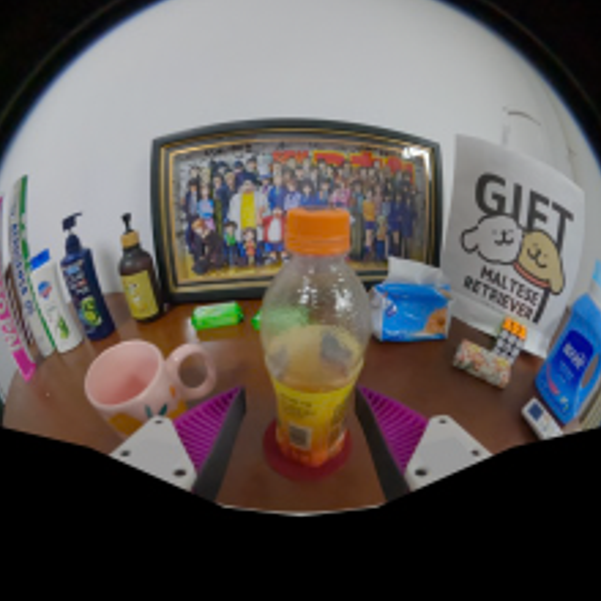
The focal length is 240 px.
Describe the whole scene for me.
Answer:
A gripper with purple pads is reaching toward items on a brown table against a pale wall. A clear plastic drink bottle stands in the middle, with a mug, pump bottles, a tissue pack and other small items around it. Behind them are a framed picture of many cartoon characters and a white bag printed with two dogs.
depth from camera for point (214,187)
Roughly is fine.
Answer:
The distance from the camera to point (214,187) is 40 cm.
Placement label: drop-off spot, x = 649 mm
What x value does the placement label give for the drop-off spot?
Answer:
649 mm
Which is the far one, the pink ceramic mug near (132,386) or the blue tissue pack near (413,310)?
Answer:
Ranking the pink ceramic mug near (132,386) and the blue tissue pack near (413,310) by depth, the farther comes out as the blue tissue pack.
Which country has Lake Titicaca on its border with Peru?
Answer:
Bolivia shares Lake Titicaca with Peru.
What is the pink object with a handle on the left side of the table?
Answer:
It is a pink mug.
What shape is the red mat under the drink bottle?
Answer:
The red mat is round.
Pick the nearer of the brown wooden tabletop near (241,465) and point (397,222).
Answer:
Between point (397,222) and the brown wooden tabletop near (241,465), the nearer to the camera turns out to be the brown wooden tabletop near (241,465).
The desk near (367,473) closer than 7 cm to the lens?
Answer:
No
